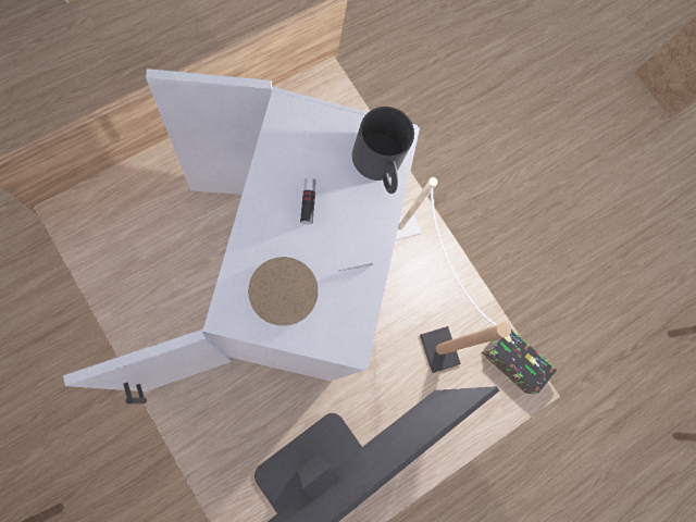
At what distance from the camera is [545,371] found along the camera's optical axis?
1.301 meters

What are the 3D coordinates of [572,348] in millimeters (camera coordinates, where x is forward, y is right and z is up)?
(2256, 844, -329)

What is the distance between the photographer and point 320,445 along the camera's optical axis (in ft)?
4.165

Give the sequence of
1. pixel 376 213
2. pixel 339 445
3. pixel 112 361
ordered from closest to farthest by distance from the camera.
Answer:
1. pixel 112 361
2. pixel 376 213
3. pixel 339 445

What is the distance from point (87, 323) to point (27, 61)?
3.382 feet

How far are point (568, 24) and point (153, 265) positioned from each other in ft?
6.985

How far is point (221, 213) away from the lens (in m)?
1.367

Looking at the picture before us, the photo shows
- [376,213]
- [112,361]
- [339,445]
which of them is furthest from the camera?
[339,445]

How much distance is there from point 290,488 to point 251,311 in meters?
0.579

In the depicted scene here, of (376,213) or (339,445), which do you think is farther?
(339,445)

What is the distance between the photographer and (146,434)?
201.1 centimetres

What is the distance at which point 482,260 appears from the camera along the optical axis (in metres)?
2.292

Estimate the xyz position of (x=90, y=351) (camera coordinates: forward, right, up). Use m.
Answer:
(2.050, -0.879, -0.310)

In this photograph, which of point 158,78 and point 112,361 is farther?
point 158,78

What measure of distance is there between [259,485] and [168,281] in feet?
1.565

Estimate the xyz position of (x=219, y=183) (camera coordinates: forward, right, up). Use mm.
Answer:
(1313, -282, 170)

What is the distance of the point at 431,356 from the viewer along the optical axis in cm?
133.5

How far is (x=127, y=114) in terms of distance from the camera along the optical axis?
1.211 meters

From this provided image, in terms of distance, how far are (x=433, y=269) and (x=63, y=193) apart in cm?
85.1

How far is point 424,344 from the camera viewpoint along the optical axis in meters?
1.340

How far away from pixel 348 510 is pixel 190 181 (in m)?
0.795

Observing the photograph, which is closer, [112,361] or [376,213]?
[112,361]

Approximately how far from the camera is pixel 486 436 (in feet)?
4.346
